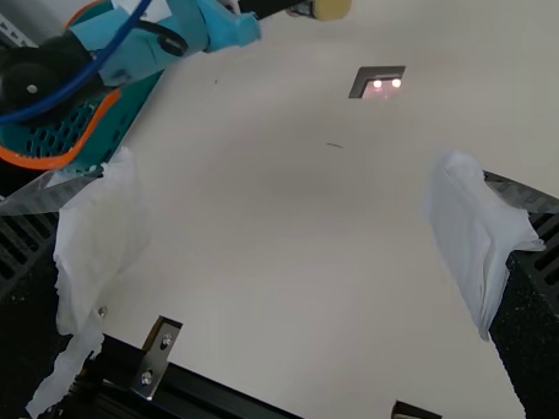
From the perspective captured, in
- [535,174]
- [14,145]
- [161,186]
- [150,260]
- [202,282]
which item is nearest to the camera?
[535,174]

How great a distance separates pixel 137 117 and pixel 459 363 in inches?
23.38

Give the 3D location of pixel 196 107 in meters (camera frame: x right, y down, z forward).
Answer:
(-0.121, -0.151, 0.712)

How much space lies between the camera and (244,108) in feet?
2.170

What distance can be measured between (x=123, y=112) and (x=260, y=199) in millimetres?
308

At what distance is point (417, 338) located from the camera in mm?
414

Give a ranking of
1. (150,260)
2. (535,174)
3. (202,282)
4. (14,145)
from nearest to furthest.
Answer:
(535,174) < (202,282) < (150,260) < (14,145)

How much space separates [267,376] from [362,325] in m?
0.103

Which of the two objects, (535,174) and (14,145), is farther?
(14,145)

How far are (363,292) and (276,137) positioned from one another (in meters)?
0.240

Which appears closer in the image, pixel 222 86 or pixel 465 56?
pixel 465 56

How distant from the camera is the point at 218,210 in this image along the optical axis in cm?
59.3

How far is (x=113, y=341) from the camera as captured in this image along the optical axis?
57.4 centimetres

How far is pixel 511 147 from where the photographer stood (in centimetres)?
45.3

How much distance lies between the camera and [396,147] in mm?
516

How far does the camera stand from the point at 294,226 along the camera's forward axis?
0.529 m

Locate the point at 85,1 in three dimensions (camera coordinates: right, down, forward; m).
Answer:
(-0.460, -0.493, 1.144)

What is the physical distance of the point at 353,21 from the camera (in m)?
0.643

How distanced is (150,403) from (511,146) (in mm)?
454

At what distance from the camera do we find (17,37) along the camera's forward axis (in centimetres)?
125.1

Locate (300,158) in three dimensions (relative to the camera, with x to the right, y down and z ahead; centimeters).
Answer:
(2.6, -6.1, 57.1)

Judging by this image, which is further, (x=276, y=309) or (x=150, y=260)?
(x=150, y=260)

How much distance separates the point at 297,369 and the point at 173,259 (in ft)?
0.709
